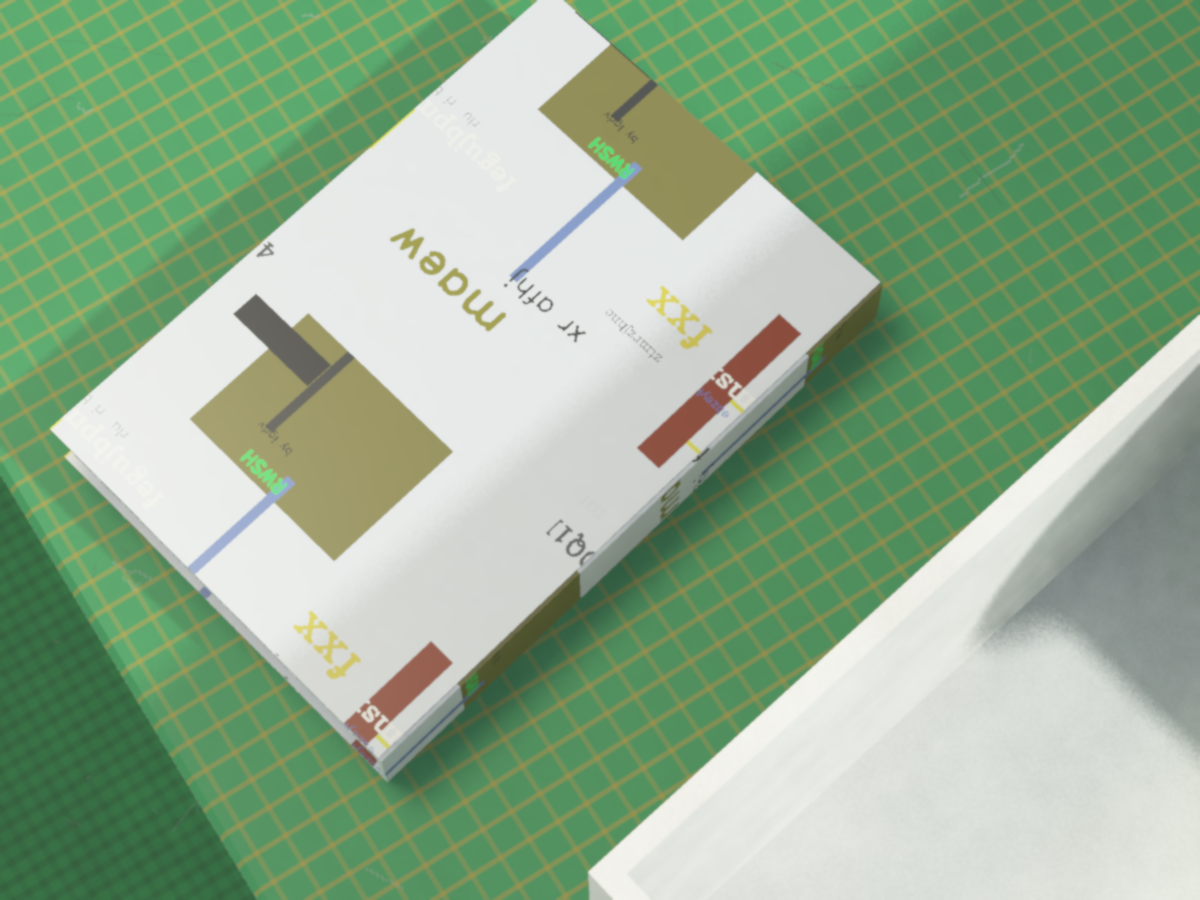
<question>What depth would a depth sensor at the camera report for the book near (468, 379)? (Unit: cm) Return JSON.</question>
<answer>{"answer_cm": 74.1}</answer>
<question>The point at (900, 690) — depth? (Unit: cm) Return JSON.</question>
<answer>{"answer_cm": 69.0}</answer>
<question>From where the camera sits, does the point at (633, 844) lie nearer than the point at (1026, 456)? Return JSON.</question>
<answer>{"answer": true}</answer>
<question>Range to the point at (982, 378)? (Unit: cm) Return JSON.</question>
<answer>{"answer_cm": 76.3}</answer>
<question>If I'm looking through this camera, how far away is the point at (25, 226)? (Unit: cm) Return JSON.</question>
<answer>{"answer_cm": 78.1}</answer>
